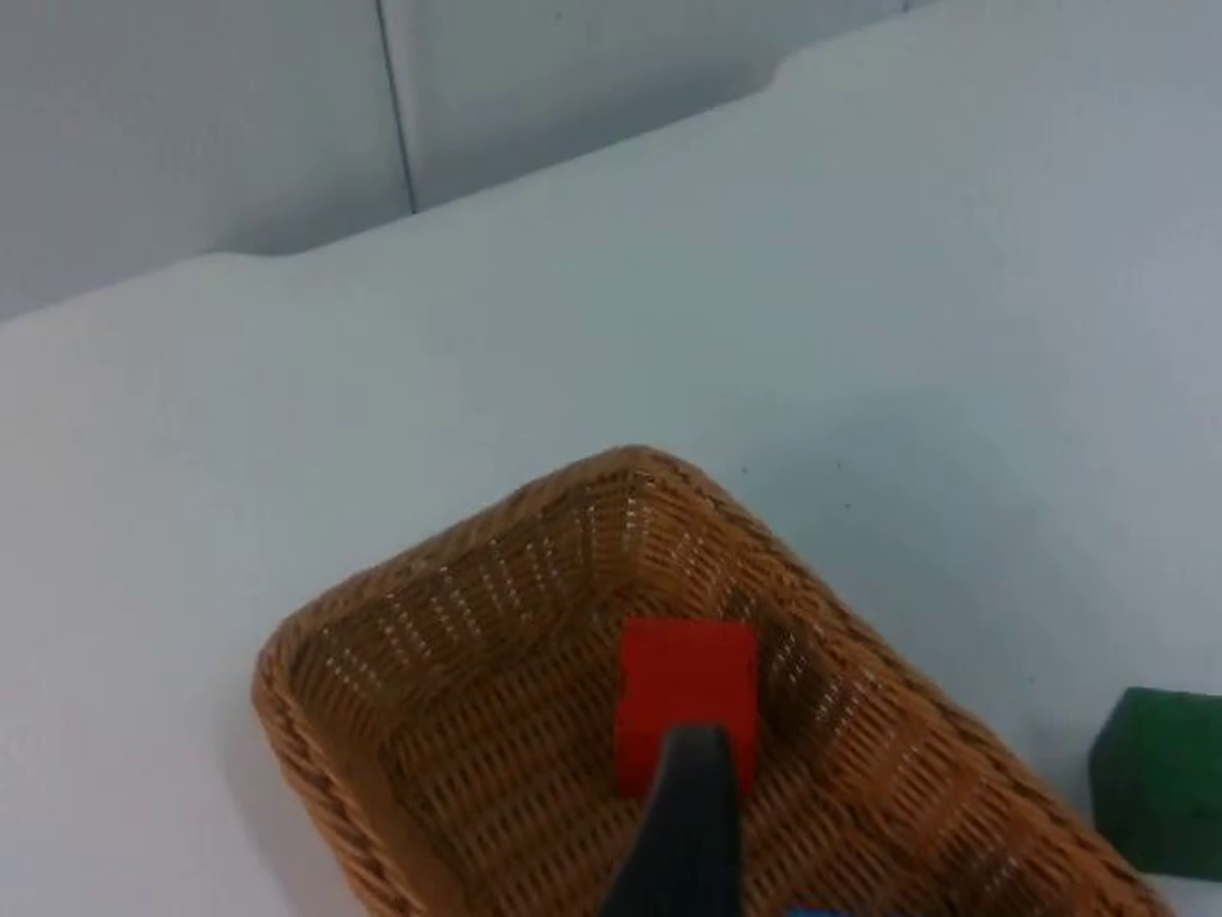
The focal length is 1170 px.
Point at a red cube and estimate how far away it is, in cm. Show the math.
Location: (686, 686)
Opposite edges: (617, 707), (757, 707)
Apparent span = 757 − 617 = 140 px
Real span ≈ 4.9 cm
Depth = focal length × real span / apparent span = 1170 × 4.9 / 140 = 41.0 cm
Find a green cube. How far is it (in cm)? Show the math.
Location: (1163, 776)
Opposite edges: (1155, 690), (1155, 872)
Apparent span = 872 − 690 = 182 px
Real span ≈ 6.5 cm
Depth = focal length × real span / apparent span = 1170 × 6.5 / 182 = 41.8 cm
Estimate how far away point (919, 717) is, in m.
0.411
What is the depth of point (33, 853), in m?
0.439
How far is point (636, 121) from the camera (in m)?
0.797
